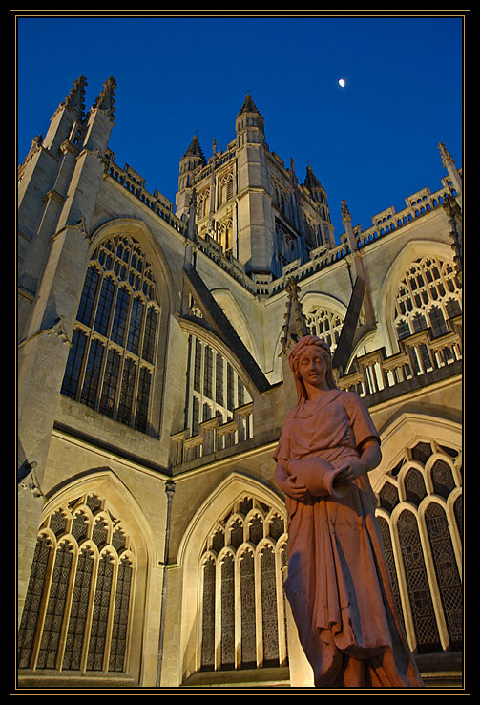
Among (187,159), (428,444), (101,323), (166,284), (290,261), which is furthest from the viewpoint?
(187,159)

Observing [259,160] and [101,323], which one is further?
[259,160]

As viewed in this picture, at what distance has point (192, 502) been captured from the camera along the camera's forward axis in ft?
32.0

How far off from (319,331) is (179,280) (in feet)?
16.5

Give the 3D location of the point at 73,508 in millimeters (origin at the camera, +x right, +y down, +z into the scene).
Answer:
(-3098, 2911, 8781)

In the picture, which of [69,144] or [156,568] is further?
[69,144]

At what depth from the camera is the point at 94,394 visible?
10406 millimetres

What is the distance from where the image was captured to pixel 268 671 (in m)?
7.59

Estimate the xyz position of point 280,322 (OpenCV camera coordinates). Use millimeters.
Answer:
(1430, -1073, 16797)

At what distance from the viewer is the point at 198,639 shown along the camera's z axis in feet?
28.4

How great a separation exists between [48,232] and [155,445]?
17.8 feet

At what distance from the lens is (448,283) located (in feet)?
43.0

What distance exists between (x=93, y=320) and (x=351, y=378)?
20.1ft

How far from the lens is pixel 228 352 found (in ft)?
36.5

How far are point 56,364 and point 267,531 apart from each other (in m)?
4.95

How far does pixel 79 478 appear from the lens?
865 centimetres

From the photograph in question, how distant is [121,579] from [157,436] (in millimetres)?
3101

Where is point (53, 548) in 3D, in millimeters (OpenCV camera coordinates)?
(-3237, 3412, 8188)

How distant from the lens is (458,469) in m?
7.27

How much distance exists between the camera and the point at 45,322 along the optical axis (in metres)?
8.77

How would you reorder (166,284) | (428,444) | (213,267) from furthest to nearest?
(213,267) > (166,284) > (428,444)

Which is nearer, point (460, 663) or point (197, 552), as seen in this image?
point (460, 663)

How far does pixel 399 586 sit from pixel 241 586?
2.93 m
